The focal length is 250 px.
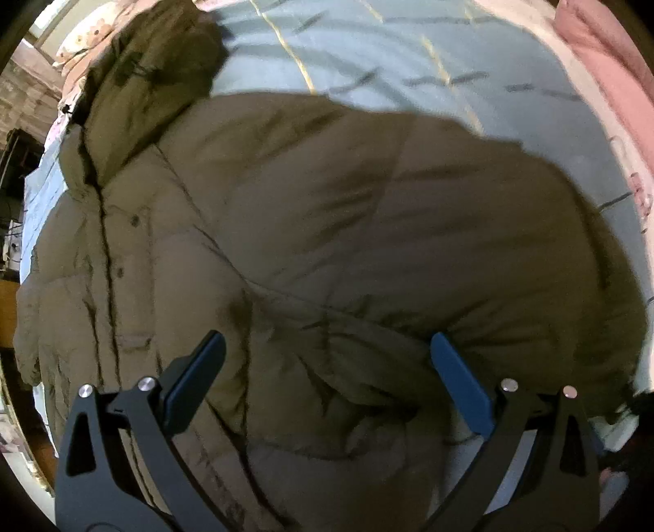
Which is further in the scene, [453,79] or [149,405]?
[453,79]

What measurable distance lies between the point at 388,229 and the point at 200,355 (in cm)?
11.2

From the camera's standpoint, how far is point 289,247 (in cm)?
14.8

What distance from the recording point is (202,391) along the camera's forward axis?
0.278ft

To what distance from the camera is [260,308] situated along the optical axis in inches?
6.19

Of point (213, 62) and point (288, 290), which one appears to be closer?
point (288, 290)

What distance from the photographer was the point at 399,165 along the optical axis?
0.14 meters

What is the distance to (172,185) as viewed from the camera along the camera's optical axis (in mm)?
177

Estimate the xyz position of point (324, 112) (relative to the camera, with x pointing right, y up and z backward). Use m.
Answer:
(-0.002, 0.111, -0.161)

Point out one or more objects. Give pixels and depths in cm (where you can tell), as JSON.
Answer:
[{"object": "blue plaid blanket", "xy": [409, 61], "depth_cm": 19.3}, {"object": "hood", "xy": [151, 70]}, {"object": "pink folded garment", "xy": [605, 53]}, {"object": "olive-brown hooded puffer jacket", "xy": [311, 229], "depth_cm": 14.4}]

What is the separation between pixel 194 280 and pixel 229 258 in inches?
1.28

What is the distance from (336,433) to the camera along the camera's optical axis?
0.460ft

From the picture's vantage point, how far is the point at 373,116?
0.488 ft

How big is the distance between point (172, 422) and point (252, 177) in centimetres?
15.1

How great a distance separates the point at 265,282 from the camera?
0.15 metres

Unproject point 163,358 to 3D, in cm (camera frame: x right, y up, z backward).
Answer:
(-13.1, -7.6, -15.9)

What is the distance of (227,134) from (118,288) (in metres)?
0.17
